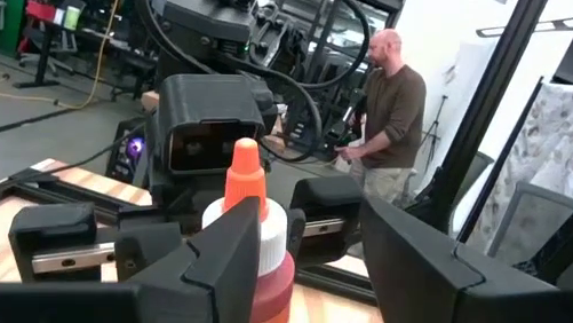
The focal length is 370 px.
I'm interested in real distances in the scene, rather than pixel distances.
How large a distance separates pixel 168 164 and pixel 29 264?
7.5 cm

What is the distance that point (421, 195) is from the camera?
699mm

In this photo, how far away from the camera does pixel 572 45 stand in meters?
3.07

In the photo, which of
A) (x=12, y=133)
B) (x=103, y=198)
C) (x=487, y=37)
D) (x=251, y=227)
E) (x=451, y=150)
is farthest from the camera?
(x=487, y=37)

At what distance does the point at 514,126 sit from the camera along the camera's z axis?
111.51 inches

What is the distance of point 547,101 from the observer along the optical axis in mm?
2592

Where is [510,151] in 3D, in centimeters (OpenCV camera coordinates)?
(165.2, -7.2, 274.4)

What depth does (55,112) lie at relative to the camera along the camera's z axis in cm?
303.9

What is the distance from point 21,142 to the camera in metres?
2.37

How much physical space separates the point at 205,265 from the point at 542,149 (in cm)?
292.7

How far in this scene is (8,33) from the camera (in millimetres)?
3866

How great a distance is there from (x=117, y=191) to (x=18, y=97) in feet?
10.15

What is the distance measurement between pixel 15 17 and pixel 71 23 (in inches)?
32.29

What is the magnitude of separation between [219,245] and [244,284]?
0.01 meters

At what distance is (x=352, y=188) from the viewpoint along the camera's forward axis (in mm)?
222

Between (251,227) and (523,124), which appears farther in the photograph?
(523,124)

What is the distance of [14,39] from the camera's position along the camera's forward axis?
3.90 meters

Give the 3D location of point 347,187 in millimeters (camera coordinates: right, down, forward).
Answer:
(36, 15, 220)

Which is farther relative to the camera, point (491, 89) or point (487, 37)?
point (487, 37)

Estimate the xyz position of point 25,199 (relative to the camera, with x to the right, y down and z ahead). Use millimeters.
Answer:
(-408, 60, 569)

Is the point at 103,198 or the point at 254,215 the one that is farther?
the point at 103,198

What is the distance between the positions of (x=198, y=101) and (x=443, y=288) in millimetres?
139

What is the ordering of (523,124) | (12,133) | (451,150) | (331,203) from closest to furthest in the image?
(331,203) < (451,150) < (12,133) < (523,124)
